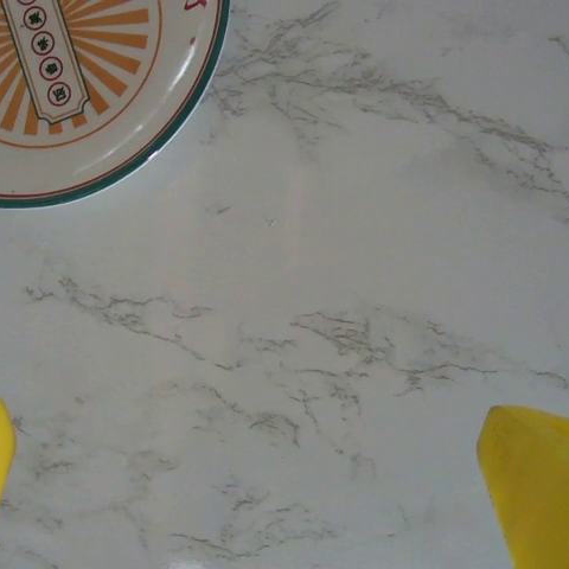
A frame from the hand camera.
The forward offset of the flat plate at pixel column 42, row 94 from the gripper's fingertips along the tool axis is 0.185 meters.
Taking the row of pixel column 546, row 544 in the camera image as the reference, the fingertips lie above it.
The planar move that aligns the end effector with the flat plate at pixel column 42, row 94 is 0.108 meters left and 0.040 meters up.
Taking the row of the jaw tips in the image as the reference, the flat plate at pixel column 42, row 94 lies above it.
